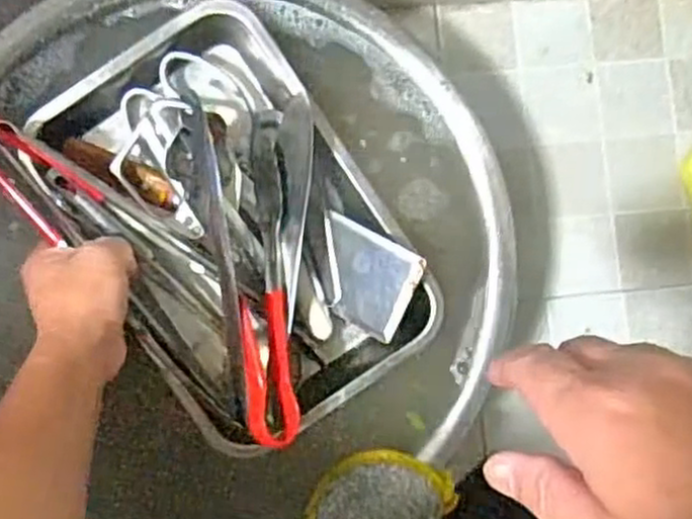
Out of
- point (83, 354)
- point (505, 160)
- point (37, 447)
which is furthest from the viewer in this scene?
point (505, 160)

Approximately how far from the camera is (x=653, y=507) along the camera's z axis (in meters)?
0.258

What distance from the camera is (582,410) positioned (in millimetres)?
283

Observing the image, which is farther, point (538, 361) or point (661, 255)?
point (661, 255)

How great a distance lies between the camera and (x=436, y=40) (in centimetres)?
75.3

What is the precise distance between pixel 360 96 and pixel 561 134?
26.7cm

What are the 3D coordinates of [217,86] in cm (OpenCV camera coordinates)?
(-10.4, -13.8, 59.3)

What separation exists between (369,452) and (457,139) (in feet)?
0.819

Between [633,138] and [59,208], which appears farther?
[633,138]

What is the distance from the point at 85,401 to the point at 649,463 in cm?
31.3

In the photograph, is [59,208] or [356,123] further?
[356,123]

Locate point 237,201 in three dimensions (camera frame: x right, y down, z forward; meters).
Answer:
(-0.084, -0.044, 0.568)

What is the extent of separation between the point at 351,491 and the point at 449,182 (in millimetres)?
245

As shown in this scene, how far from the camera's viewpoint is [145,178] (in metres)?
0.567

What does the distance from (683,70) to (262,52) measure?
1.494ft

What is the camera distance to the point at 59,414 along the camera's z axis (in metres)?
0.404

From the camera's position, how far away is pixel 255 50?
568 millimetres

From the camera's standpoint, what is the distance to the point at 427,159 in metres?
0.593

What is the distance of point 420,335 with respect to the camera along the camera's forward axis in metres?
0.583

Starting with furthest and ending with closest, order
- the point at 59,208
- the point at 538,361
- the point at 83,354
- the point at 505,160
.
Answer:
the point at 505,160, the point at 59,208, the point at 83,354, the point at 538,361

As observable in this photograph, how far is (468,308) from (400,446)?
0.390ft

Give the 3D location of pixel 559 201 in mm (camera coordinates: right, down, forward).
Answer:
(206, -57, 770)

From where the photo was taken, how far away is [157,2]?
1.870 feet
